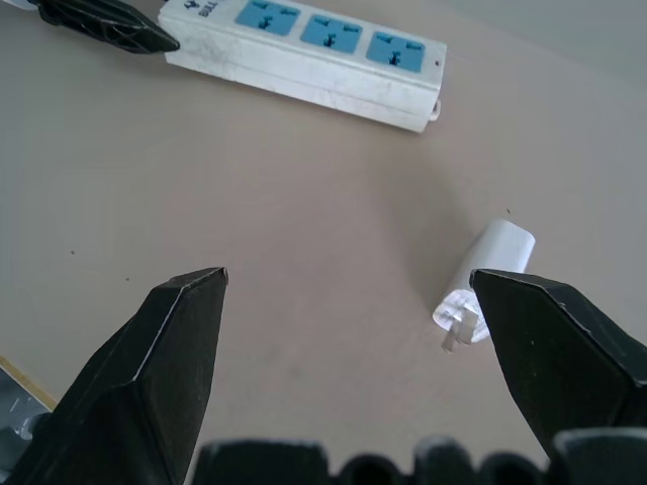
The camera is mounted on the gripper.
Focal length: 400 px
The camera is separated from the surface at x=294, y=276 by 218 millimeters.
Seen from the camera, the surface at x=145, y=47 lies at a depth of 257 millimeters.
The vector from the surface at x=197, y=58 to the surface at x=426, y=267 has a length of 202 millimeters.
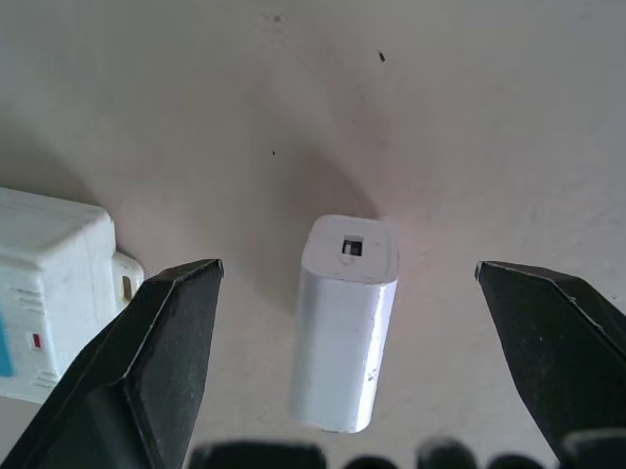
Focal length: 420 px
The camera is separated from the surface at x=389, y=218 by 134 millimeters.
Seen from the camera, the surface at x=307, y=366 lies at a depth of 110 millimeters.
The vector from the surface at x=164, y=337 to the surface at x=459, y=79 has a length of 101 millimeters.
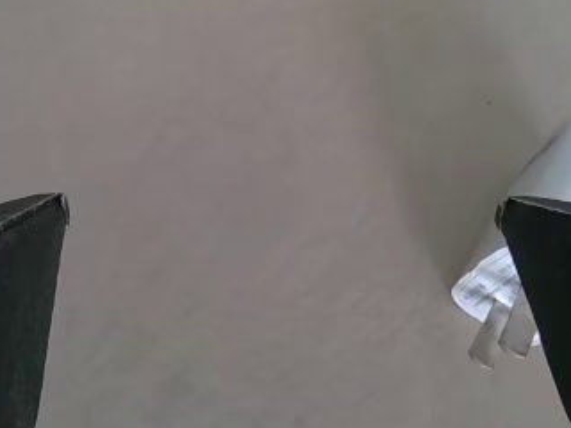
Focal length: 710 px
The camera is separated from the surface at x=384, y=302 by 200 millimeters.
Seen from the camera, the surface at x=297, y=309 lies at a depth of 194 millimeters.
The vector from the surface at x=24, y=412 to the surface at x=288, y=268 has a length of 120 millimeters.
